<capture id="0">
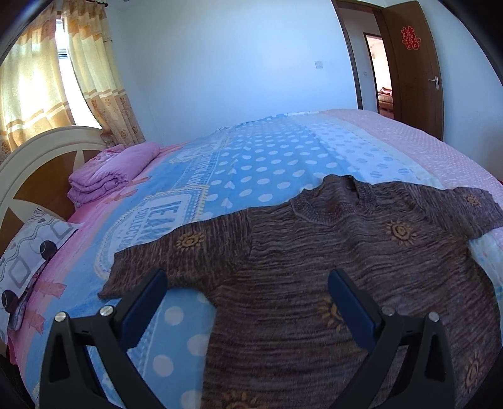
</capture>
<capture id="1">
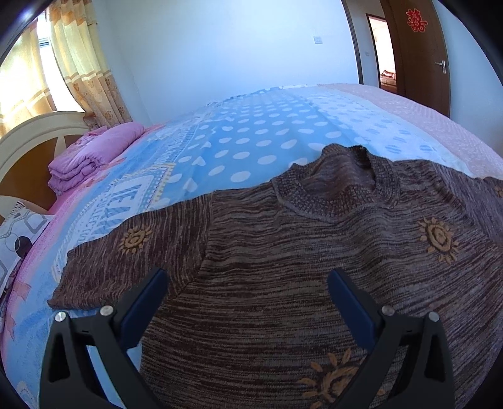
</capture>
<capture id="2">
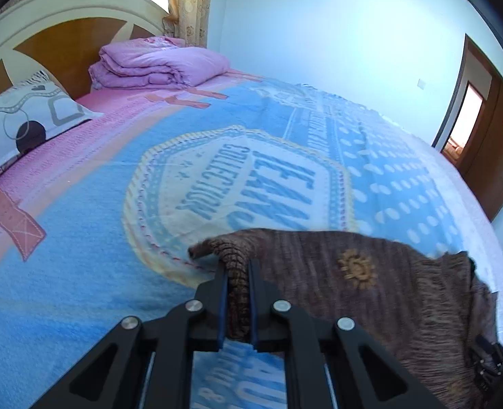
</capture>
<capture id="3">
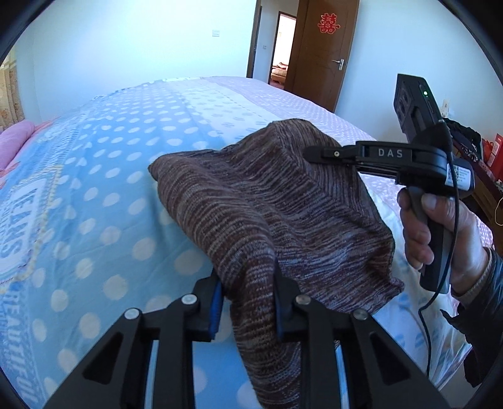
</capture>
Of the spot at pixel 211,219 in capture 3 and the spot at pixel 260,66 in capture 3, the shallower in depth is the spot at pixel 211,219 in capture 3.
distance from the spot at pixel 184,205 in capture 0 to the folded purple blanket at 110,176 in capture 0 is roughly 635 mm
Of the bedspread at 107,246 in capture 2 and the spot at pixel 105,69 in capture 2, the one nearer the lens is the bedspread at 107,246 in capture 2.
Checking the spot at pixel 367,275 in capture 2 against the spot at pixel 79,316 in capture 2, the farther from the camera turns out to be the spot at pixel 367,275 in capture 2.
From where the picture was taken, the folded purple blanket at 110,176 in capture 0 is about 770 mm away.
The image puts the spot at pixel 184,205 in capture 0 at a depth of 450 mm.
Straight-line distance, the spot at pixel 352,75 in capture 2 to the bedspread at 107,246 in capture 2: 2151 mm.
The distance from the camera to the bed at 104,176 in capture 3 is 272 mm.
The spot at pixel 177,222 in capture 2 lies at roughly 214 mm from the camera.
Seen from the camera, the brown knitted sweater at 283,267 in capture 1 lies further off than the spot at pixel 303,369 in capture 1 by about 65 mm.
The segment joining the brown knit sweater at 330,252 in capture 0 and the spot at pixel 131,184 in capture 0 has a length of 833 mm.
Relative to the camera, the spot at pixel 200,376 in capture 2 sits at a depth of 111 mm.
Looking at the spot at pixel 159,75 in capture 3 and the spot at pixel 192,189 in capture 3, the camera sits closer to the spot at pixel 192,189 in capture 3.
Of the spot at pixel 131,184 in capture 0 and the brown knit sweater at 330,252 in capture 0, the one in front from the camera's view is the brown knit sweater at 330,252 in capture 0.
